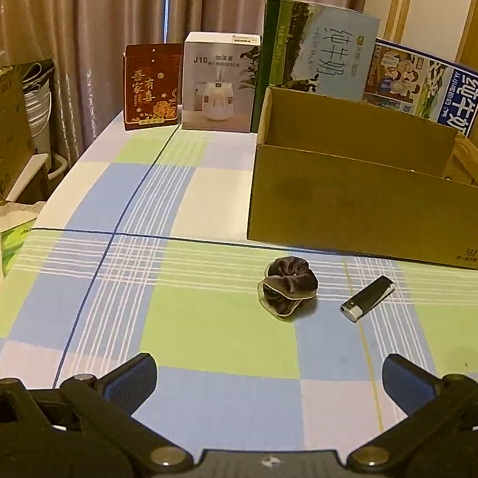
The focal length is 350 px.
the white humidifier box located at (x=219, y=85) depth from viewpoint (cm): 55.8
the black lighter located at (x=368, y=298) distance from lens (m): 0.371
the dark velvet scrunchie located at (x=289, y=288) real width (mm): 62
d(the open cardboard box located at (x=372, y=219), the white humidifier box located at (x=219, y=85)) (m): 0.388
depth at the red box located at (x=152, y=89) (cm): 55.4
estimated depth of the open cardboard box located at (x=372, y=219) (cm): 38.8
